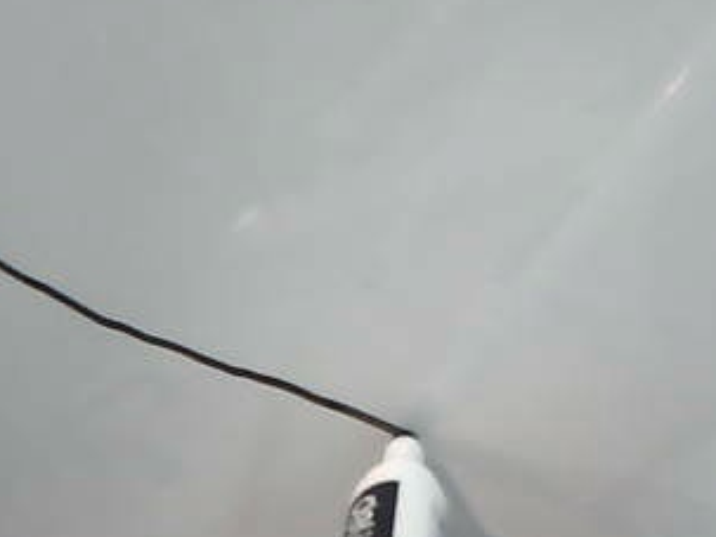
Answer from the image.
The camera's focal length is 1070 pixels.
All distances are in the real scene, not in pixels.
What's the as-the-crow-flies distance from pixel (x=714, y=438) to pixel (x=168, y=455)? 112 millimetres.
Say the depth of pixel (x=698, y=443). 163 millimetres.
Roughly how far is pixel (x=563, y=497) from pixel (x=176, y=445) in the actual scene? 82 millimetres.
